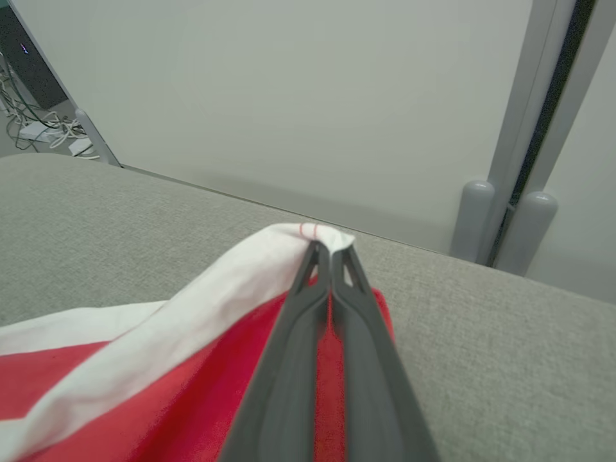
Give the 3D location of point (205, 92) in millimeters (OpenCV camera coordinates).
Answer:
(-169, -229, 526)

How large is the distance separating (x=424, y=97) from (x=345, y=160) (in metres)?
0.149

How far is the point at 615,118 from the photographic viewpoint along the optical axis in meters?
0.271

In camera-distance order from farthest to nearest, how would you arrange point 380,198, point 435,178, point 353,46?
point 380,198
point 435,178
point 353,46

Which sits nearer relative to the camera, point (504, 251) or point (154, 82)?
point (504, 251)

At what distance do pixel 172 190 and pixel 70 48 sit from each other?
589 millimetres

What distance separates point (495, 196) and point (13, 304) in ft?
1.537

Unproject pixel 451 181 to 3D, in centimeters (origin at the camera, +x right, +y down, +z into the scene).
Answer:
(19.2, -6.6, 40.6)

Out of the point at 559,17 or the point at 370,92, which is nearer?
the point at 559,17

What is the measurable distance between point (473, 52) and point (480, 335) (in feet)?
0.933

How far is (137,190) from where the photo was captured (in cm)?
29.3

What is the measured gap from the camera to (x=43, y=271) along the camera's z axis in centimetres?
21.4

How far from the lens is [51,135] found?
1261 millimetres

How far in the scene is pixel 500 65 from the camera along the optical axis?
0.965 ft

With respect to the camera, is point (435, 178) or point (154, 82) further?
point (154, 82)

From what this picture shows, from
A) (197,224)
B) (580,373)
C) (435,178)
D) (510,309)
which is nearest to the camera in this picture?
(580,373)

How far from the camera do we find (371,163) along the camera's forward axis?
0.450m

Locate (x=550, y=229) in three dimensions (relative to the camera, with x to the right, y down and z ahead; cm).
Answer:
(31.5, -0.2, 38.1)

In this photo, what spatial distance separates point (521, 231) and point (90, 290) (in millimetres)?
469

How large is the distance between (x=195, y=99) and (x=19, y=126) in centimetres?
134.4

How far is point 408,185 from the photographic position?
0.441 meters

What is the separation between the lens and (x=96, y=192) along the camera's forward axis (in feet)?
0.967

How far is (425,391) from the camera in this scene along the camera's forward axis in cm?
13.5
